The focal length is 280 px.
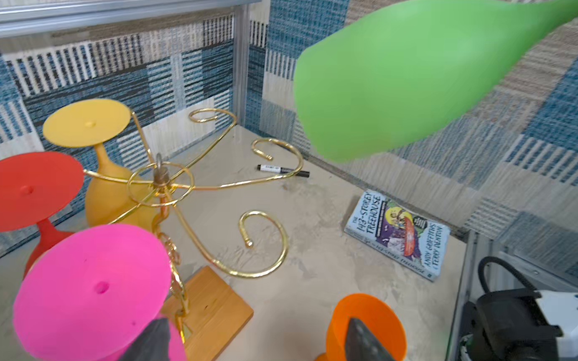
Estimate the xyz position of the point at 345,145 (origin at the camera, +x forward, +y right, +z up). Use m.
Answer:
(0.179, 0.033, 0.020)

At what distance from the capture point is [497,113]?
60.8 centimetres

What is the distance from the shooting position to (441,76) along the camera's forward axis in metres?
0.144

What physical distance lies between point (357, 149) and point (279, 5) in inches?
27.03

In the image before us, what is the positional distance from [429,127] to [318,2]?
635 mm

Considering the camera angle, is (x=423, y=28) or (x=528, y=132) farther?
(x=528, y=132)

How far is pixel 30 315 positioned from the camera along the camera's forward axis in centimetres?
12.2

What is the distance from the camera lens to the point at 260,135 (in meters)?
0.984

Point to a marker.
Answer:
[281,169]

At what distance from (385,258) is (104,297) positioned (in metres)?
0.590

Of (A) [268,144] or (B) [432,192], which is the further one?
(A) [268,144]

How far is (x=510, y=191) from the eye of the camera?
667mm

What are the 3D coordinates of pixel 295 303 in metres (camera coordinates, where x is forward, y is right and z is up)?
(0.523, 0.008, -0.210)

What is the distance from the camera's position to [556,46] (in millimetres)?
523

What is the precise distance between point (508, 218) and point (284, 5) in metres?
0.707

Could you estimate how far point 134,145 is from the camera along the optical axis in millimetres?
669

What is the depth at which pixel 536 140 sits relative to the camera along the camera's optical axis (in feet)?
1.970

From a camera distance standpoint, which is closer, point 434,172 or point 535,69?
point 535,69
